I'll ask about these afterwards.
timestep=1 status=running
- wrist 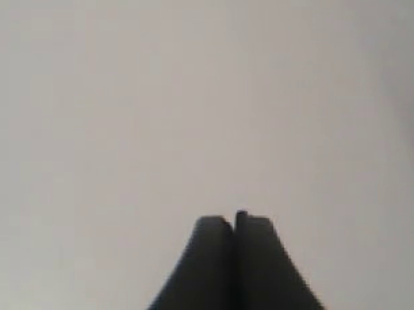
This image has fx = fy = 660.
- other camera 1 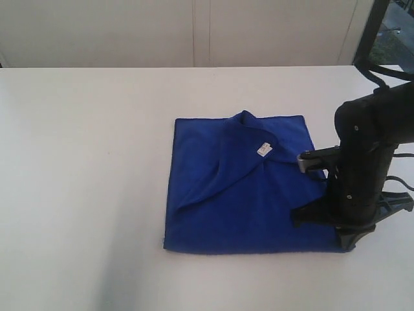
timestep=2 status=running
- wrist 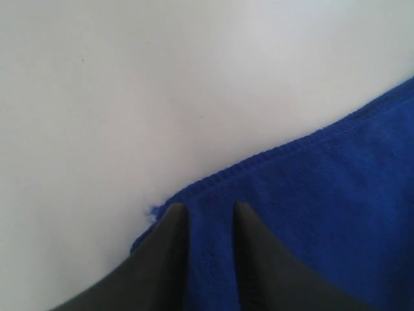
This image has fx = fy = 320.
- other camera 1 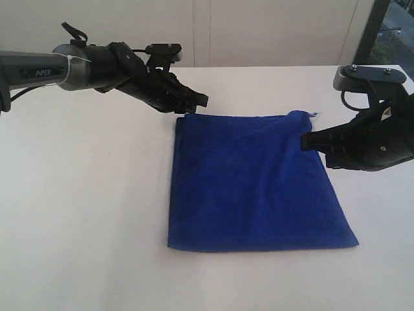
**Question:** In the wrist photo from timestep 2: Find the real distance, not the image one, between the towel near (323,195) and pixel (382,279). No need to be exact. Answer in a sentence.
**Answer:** My estimate is 5 cm.

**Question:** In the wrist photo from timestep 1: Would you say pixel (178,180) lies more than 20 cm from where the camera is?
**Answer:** Yep.

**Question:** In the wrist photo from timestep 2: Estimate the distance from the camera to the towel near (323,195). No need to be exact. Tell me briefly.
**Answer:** About 18 cm.

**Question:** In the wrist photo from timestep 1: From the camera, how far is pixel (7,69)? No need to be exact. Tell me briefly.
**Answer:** Looks like 42 cm.

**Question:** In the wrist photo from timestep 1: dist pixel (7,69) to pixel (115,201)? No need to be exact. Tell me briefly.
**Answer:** Estimated: 11 cm.

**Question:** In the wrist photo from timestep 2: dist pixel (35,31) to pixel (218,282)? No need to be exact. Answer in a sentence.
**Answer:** I'd say 17 cm.

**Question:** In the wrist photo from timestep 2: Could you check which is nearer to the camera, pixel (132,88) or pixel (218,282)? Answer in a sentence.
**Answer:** The nearer one is pixel (218,282).

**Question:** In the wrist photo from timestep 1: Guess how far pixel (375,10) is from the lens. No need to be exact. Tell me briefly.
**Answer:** Approximately 41 cm.

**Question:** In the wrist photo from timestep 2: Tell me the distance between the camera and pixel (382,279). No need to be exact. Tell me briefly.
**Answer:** Estimated at 17 cm.

